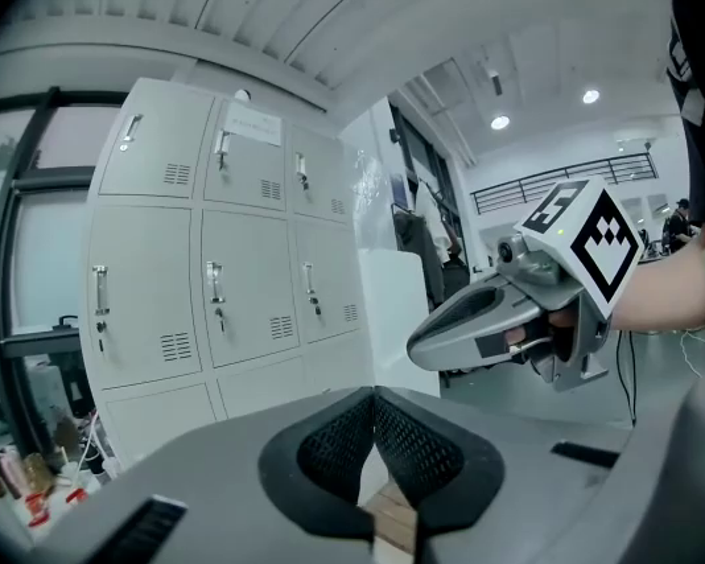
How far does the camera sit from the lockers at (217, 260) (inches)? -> 19.9 inches from the camera.
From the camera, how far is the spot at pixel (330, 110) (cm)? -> It's roughly 155.1 centimeters from the lens.
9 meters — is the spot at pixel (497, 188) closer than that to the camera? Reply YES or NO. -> YES
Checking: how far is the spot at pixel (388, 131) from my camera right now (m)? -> Around 2.347 meters.
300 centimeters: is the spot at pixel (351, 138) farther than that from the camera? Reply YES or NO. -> NO
